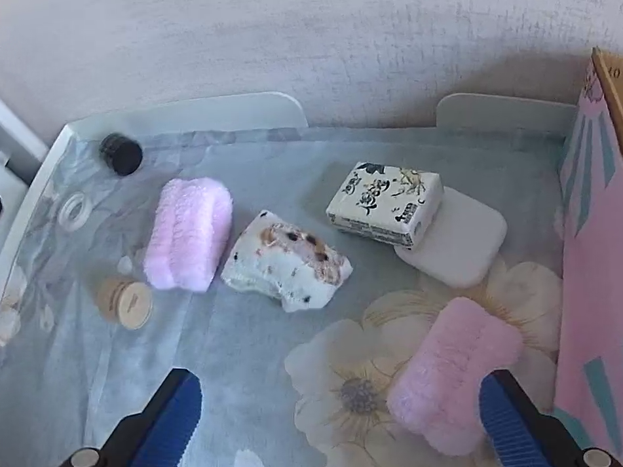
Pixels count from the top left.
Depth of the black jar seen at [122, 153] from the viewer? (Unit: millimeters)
around 318 mm

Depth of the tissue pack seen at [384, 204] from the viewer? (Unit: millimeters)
around 231 mm

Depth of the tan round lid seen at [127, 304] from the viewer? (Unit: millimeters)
around 246 mm

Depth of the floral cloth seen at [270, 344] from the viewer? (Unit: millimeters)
around 241 mm

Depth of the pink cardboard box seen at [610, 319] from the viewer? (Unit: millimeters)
around 147 mm

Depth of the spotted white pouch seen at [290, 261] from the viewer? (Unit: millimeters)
around 228 mm

